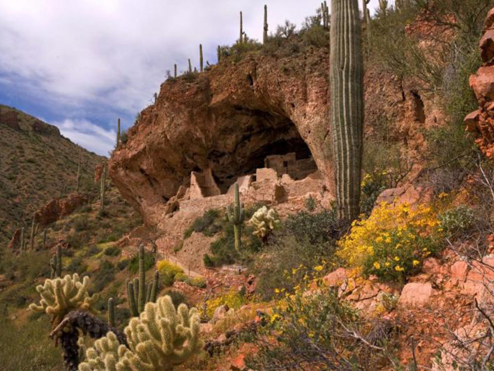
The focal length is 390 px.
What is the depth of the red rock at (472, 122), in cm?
493.8
